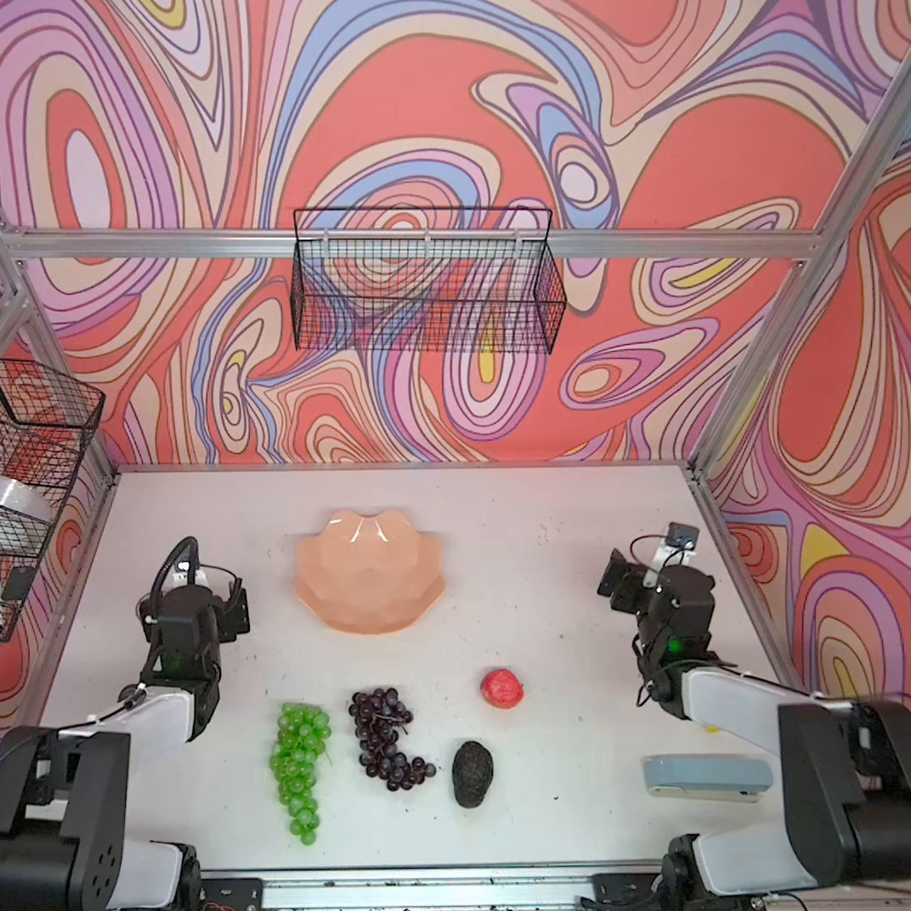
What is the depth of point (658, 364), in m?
1.123
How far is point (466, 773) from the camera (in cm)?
81.2
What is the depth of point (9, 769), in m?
0.455
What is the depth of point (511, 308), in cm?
103.7
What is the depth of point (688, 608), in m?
0.696
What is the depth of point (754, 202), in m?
0.918
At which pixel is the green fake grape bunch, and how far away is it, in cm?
(302, 728), 84.9 cm
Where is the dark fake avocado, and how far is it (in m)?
(472, 765), 0.815 m
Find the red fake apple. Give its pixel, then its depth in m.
(502, 689), 0.888 m
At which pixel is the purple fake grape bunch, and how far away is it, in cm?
(379, 717), 86.2 cm
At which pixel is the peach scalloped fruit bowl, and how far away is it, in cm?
(363, 574), 106.1 cm
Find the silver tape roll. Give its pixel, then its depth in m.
(0, 499), 0.749 m
